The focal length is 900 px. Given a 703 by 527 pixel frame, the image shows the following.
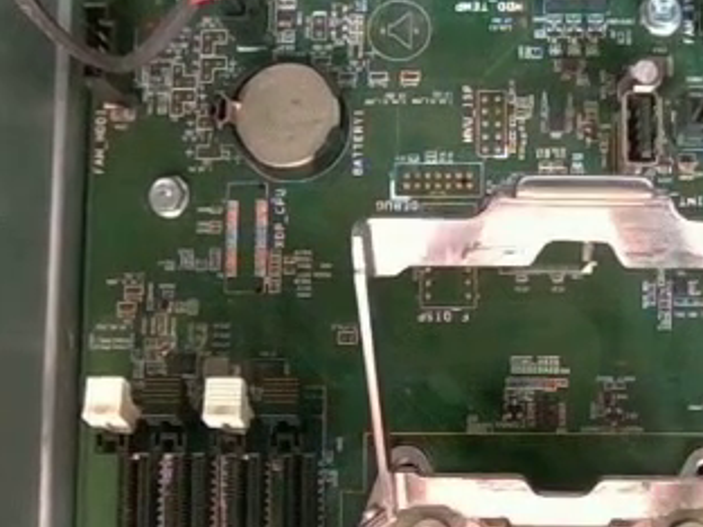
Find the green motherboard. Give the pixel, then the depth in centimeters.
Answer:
(521,381), 16.3 centimeters

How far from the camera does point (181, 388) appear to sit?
0.157m

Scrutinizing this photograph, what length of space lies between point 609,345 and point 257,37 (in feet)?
0.296

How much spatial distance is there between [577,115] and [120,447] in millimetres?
104

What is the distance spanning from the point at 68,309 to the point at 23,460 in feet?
0.098

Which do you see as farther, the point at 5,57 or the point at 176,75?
the point at 176,75

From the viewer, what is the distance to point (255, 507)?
164mm

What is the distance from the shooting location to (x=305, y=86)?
6.84 inches

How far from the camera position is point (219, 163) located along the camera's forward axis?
7.12 inches

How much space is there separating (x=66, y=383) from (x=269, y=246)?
45 millimetres

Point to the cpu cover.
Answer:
(577, 230)

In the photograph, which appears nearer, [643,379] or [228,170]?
[643,379]

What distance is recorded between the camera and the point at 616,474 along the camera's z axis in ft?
0.513

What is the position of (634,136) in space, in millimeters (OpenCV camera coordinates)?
(51, -23, 159)

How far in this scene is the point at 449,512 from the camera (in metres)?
0.155

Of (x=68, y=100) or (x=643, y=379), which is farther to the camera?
(x=68, y=100)

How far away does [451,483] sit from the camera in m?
0.154

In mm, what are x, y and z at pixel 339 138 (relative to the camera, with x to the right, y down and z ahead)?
(-2, -23, 174)

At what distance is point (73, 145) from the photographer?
183 mm
